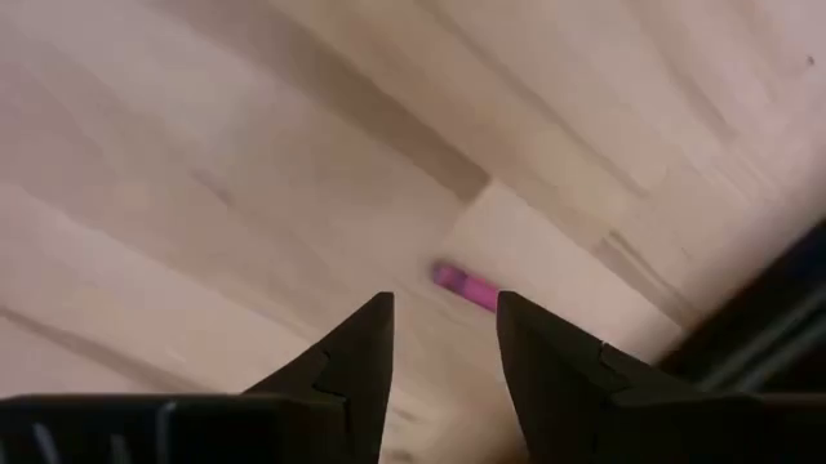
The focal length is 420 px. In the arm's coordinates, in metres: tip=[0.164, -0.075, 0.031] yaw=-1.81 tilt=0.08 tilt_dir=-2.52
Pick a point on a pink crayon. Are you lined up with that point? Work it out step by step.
Pink crayon: at (452, 277)
Where the gripper would land: (431, 236)
Error right in the image ≈ 0.008 m
Error up in the image ≈ -0.018 m
Image right, in the arm's axes = (cos(yaw), sin(yaw)) = (cos(-1.81), sin(-1.81)) = (-0.237, -0.972)
Image up, in the arm's axes = (-sin(yaw), cos(yaw)) = (0.972, -0.237)
Move = error right · image right + error up · image up = 0.008 · (-0.237, -0.972) + (-0.018) · (0.972, -0.237) = (-0.019, -0.004) m
New position = tip + move = (0.164, -0.075) + (-0.019, -0.004) = (0.145, -0.079) m
Distance to move = √((-0.019)² + (-0.004)²) = 0.019 m
Lined up (within 0.02 m)? 0.019 < 0.02, so yes
